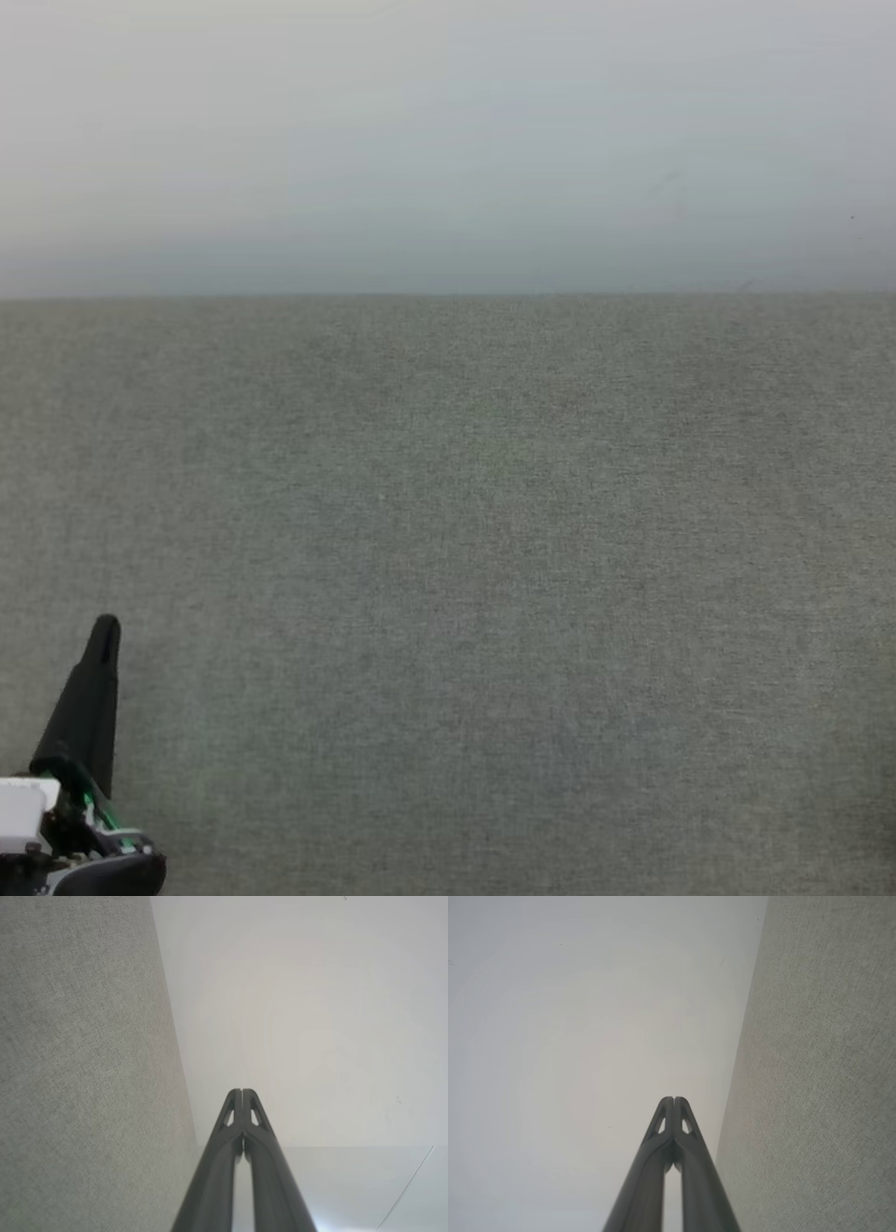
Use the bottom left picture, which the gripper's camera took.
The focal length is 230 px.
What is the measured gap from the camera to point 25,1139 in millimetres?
150

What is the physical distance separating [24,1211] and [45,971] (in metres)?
0.16

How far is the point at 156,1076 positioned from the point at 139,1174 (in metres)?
0.12

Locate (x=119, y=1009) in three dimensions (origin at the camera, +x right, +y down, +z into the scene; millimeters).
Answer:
(-105, -56, 242)

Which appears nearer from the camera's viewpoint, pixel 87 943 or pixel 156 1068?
pixel 87 943

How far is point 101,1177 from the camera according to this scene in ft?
0.71

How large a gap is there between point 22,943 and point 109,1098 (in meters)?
0.13

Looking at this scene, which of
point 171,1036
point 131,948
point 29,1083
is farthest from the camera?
point 171,1036

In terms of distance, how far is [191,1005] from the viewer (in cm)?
58.4

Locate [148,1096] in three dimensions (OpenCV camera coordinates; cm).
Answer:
(-9.3, 4.0, 30.0)

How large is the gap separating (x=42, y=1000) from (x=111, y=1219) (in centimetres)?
20.8

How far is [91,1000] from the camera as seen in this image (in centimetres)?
20.3

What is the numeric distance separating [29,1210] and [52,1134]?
48 millimetres

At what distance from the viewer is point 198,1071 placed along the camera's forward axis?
2.287 feet

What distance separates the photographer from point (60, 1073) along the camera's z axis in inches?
6.82

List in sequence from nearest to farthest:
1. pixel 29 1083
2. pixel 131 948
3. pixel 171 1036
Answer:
pixel 29 1083
pixel 131 948
pixel 171 1036

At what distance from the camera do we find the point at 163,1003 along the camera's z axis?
37.1cm

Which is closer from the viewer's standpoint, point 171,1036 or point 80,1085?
point 80,1085

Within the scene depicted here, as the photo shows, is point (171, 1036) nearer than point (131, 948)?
No

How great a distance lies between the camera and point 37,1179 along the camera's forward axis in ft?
0.52

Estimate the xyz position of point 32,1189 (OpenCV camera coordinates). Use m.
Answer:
(-0.123, 0.080, 0.155)

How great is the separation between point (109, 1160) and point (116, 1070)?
0.275ft

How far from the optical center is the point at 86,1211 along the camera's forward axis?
20.1cm
